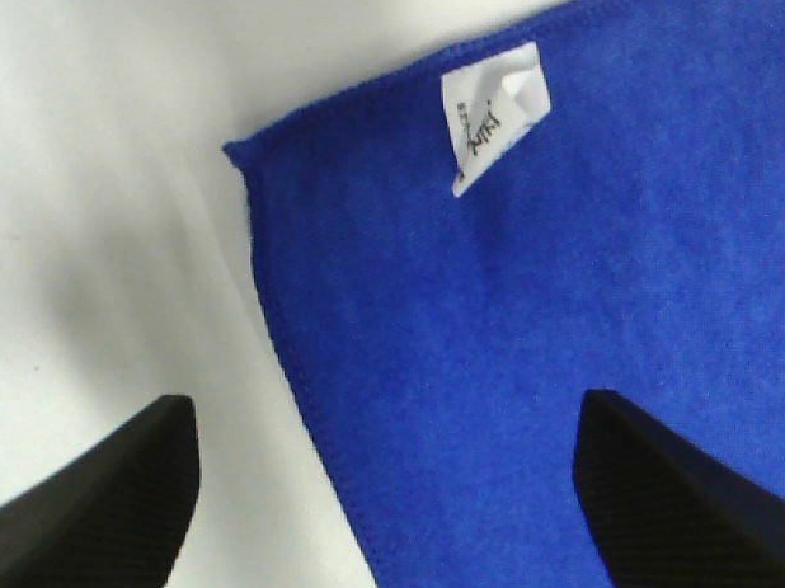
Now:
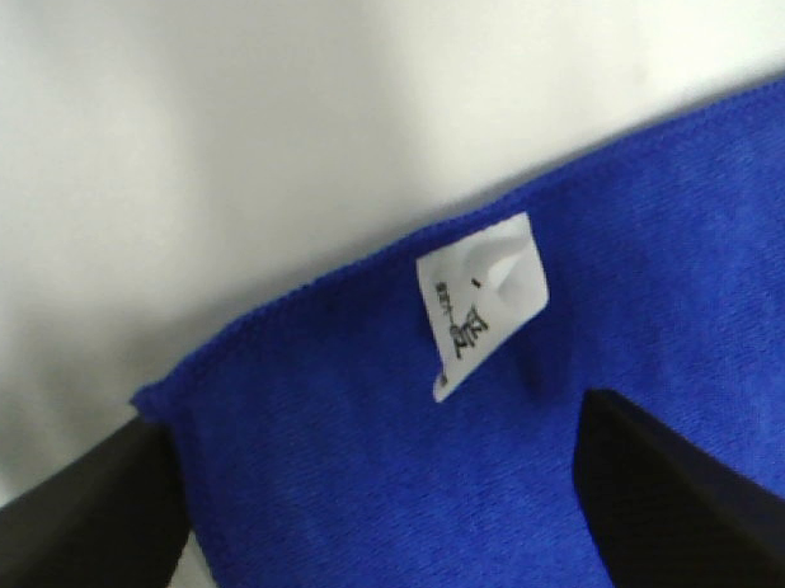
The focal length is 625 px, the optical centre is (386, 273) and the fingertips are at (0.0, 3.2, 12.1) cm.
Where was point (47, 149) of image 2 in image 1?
out of view
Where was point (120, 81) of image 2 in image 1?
out of view
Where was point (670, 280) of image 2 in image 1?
[653, 113]
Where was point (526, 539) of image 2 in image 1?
[523, 336]
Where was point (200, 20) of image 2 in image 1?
out of view
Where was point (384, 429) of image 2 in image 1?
[410, 228]
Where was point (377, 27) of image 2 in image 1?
out of view
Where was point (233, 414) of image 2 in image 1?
[289, 199]
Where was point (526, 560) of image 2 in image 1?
[523, 355]
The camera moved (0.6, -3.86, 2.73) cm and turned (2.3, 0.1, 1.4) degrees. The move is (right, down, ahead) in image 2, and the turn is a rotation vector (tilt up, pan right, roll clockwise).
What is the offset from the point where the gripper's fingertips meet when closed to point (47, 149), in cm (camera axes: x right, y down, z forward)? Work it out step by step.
Same point in image 1: out of view, so can't triangulate
Estimated depth ~ 11.0 cm
Right of the camera = (x - centre x) * depth / focal length = (47 - 386) * 11.0 / 625 = -6.0 cm
Down from the camera = (y - centre y) * depth / focal length = (149 - 273) * 11.0 / 625 = -2.2 cm
Offset = (right, down, depth) - fingertips = (-6.0, -2.2, 11.0) - (0.0, 3.2, 12.1) = (-6.0, -5.4, -1.1) cm
Would closing now pinch that exact spot? no
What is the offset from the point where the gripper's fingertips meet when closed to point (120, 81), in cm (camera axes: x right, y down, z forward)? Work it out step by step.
Same point in image 1: out of view, so can't triangulate
Estimated depth ~ 11.0 cm
Right of the camera = (x - centre x) * depth / focal length = (120 - 386) * 11.0 / 625 = -4.7 cm
Down from the camera = (y - centre y) * depth / focal length = (81 - 273) * 11.0 / 625 = -3.4 cm
Offset = (right, down, depth) - fingertips = (-4.7, -3.4, 11.0) - (0.0, 3.2, 12.1) = (-4.7, -6.6, -1.1) cm
Would closing now pinch that exact spot? no
